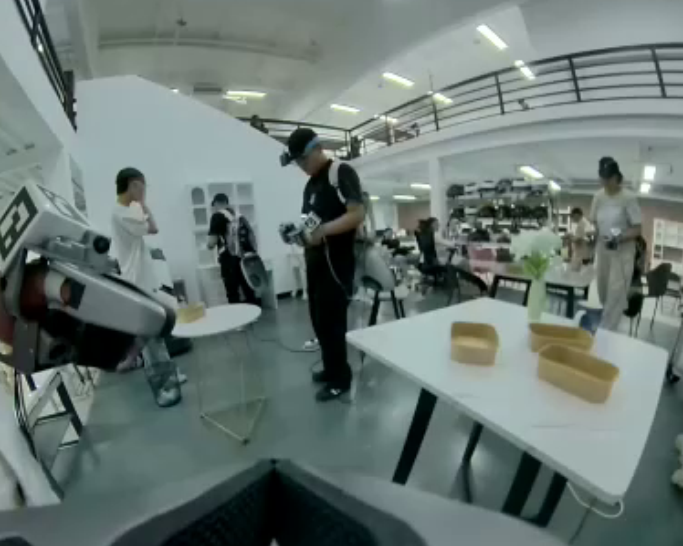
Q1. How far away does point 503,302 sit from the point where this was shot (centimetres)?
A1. 105.0 cm

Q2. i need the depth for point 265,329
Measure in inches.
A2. 116.9 in

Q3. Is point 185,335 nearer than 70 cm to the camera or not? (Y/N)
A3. N

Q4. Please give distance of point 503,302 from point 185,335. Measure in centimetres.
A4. 133.4 cm

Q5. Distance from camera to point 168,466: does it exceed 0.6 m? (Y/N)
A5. Y

